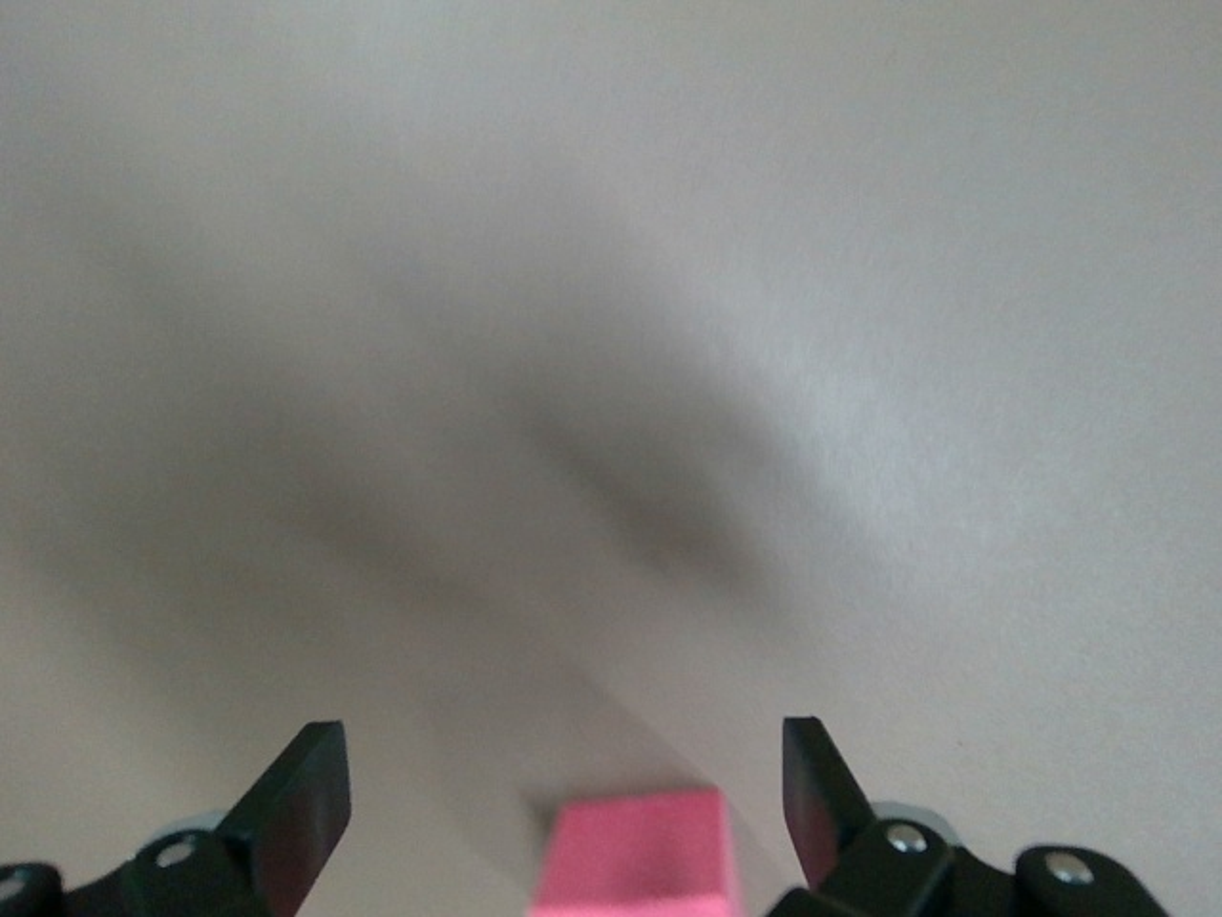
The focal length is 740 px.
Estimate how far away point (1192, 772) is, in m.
0.246
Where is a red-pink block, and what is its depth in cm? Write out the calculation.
Pixel: (625, 854)
Edges: (548, 853), (732, 853)
Size in pixels = 732 − 548 = 184 px
Physical size ≈ 6.3 cm
Distance from the camera = focal length × physical size / size in pixels = 740 × 6.3 / 184 = 25.3 cm
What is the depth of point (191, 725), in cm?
29.8
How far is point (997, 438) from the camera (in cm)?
24.4
